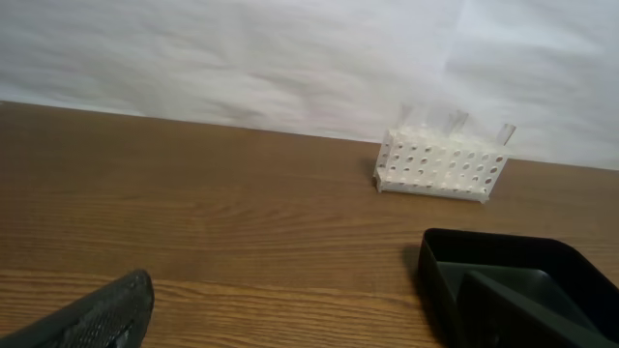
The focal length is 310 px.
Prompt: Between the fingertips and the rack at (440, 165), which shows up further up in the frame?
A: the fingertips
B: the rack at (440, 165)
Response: B

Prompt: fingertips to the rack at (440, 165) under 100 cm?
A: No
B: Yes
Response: B

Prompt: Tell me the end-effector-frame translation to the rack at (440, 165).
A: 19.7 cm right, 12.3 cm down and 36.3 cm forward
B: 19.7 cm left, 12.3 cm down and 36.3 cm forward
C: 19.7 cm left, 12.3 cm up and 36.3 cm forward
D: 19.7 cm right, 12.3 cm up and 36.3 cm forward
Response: A

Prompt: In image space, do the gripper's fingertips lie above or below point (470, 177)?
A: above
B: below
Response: B

